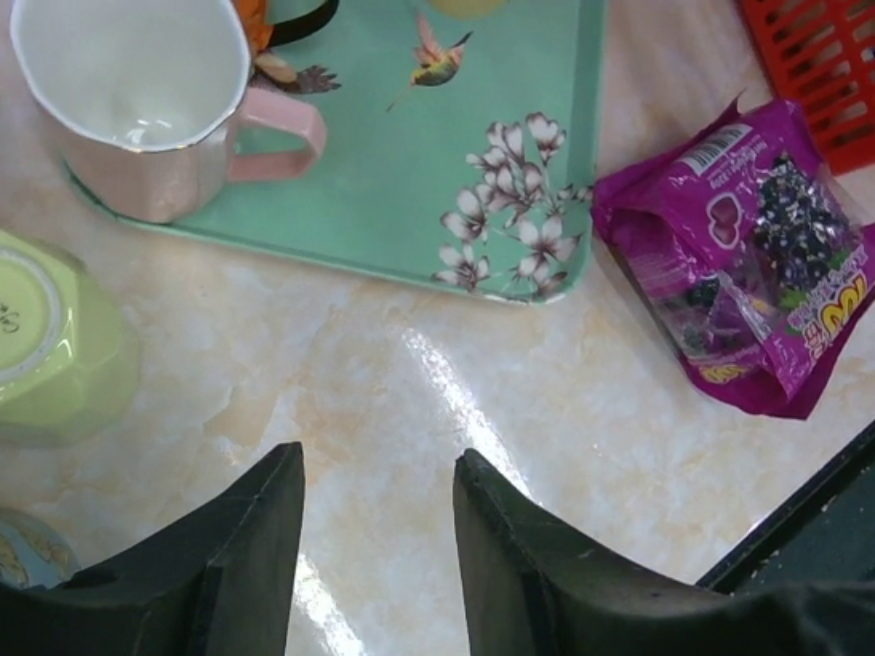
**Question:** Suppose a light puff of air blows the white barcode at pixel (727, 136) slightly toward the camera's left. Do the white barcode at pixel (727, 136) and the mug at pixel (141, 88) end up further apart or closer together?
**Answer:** Closer together.

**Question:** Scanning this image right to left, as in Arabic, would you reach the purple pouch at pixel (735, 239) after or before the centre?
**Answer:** Before.

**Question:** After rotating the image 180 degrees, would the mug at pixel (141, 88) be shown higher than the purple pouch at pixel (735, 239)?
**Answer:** No.

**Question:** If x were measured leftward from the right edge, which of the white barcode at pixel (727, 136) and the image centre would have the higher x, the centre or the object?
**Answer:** The centre.

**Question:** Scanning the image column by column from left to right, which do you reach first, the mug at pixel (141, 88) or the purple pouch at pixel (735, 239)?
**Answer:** The mug.

